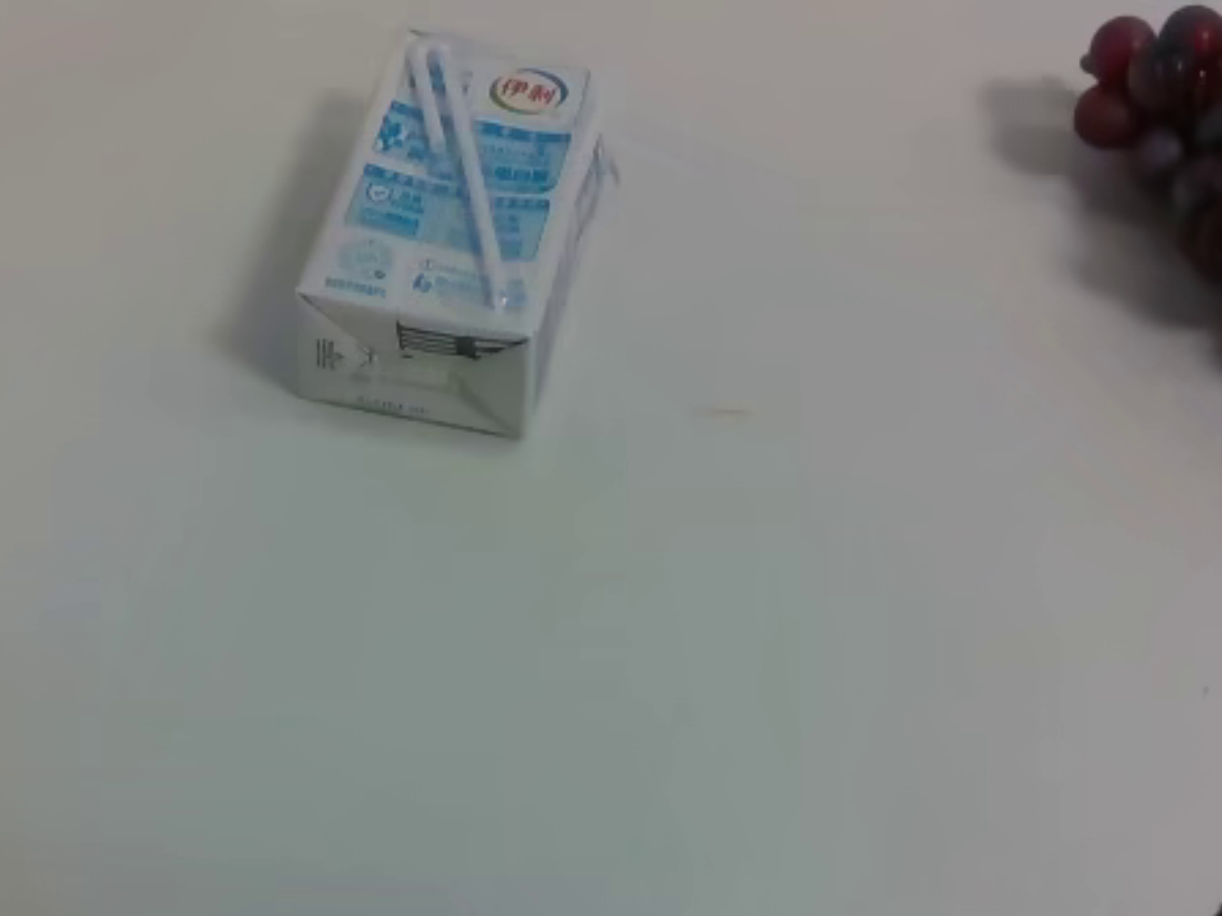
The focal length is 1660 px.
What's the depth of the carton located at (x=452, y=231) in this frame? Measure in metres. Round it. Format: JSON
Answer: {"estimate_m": 0.43}
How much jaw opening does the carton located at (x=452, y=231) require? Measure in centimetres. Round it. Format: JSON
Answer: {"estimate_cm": 6}
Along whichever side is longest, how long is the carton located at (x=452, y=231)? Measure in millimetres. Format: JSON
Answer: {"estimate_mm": 107}
